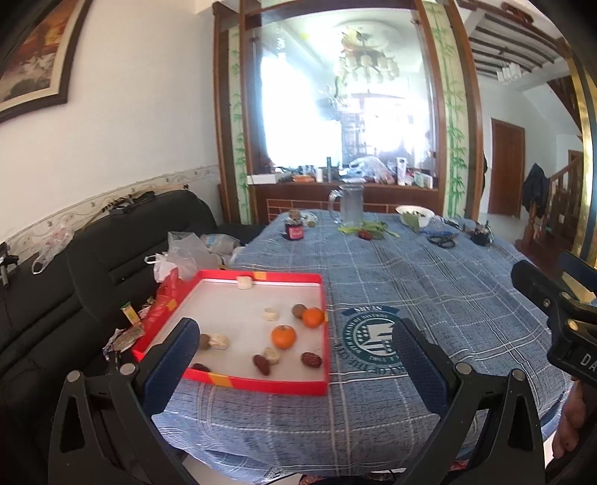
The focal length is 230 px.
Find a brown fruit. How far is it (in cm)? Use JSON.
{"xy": [260, 361], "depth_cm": 25.8}
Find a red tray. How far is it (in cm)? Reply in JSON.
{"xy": [212, 300], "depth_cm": 40.1}
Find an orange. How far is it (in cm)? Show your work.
Pixel: (283, 335)
Edges: (274, 345), (292, 327)
Apparent size = √((292 − 274)² + (345 − 327)²) = 25 px
True size ≈ 3.4 cm
Depth = focal length × true size ÷ apparent size = 230 × 3.4 ÷ 25 = 31.3 cm
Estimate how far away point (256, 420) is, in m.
0.197
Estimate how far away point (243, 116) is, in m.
1.332
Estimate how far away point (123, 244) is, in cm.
87.5
